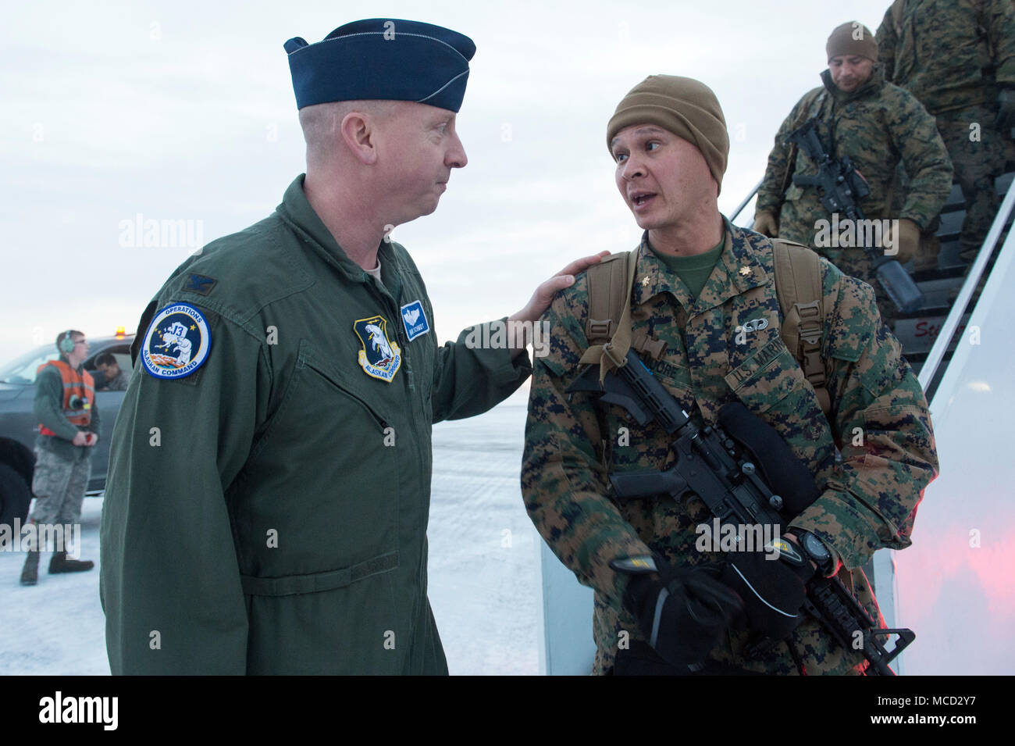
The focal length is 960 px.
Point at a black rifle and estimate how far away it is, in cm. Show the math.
Position in the image: (738, 487)
Opposite edges: (592, 365), (902, 648)
Size in pixels = sqrt((902 - 592)^2 + (648 - 365)^2) = 420 px
True size ≈ 64.9 cm
Depth = focal length * true size / size in pixels = 960 * 64.9 / 420 = 148.3 cm
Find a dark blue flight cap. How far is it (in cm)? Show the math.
Position in the image: (382, 63)
Opposite edges: (290, 67), (475, 53)
Size in pixels = sqrt((475 - 290)^2 + (67 - 53)^2) = 186 px
True size ≈ 27.1 cm
Depth = focal length * true size / size in pixels = 960 * 27.1 / 186 = 139.9 cm
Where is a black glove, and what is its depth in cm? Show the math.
Position in the image: (681, 612)
Opposite edges: (628, 587), (724, 631)
Size in pixels = sqrt((724 - 628)^2 + (631 - 587)^2) = 106 px
True size ≈ 14.7 cm
Depth = focal length * true size / size in pixels = 960 * 14.7 / 106 = 133.1 cm
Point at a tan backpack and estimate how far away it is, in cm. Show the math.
Position in the image: (787, 291)
Opposite edges: (589, 314), (823, 312)
Size in pixels = sqrt((823 - 589)^2 + (314 - 312)^2) = 234 px
True size ≈ 37.3 cm
Depth = focal length * true size / size in pixels = 960 * 37.3 / 234 = 153.0 cm
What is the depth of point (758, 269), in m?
1.544
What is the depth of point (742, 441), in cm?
147.7
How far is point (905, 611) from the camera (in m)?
1.961
